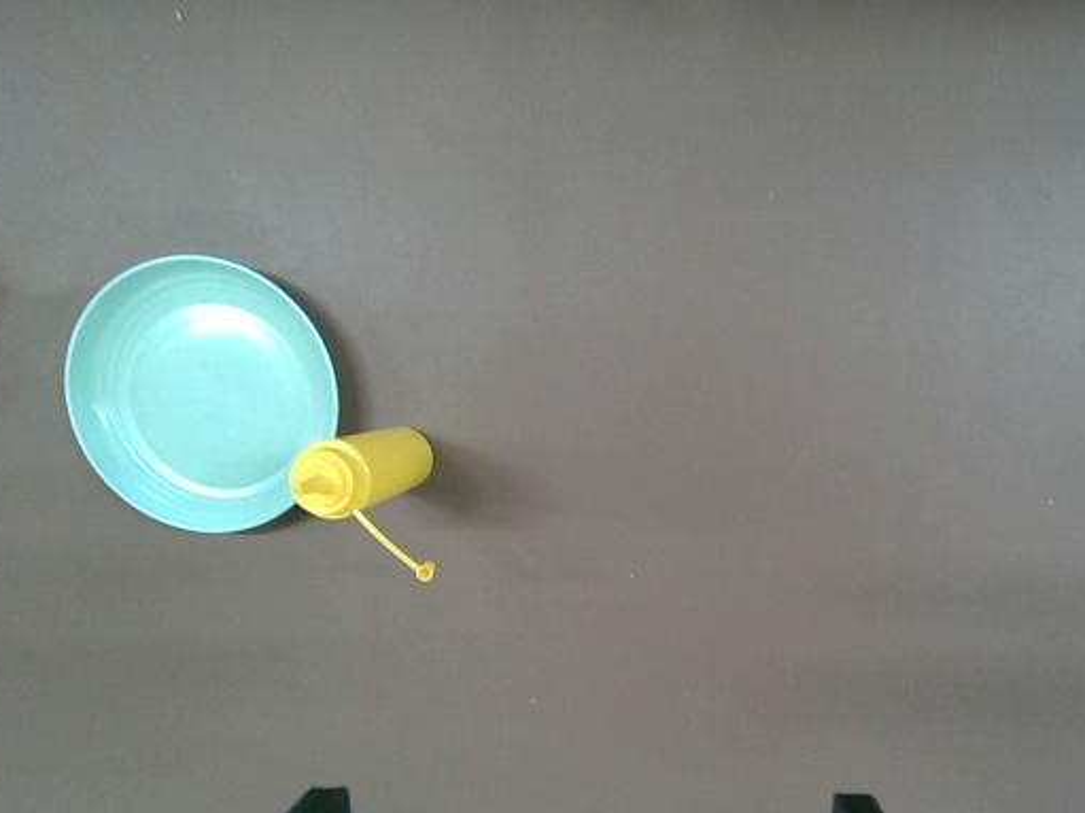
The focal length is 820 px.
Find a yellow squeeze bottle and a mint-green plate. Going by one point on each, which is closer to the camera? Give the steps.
Yellow squeeze bottle: pixel (342, 476), depth ≈ 47.0 cm
Mint-green plate: pixel (196, 381), depth ≈ 60.7 cm
Comparison: 47.0 < 60.7
Closer to the camera: yellow squeeze bottle
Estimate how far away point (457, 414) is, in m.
0.61
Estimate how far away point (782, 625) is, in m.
0.64
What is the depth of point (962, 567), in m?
0.63
